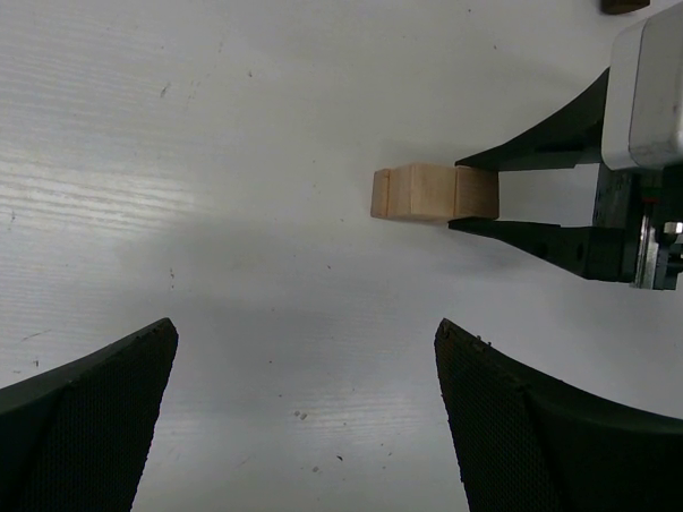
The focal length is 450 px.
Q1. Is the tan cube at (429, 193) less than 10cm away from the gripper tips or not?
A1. No

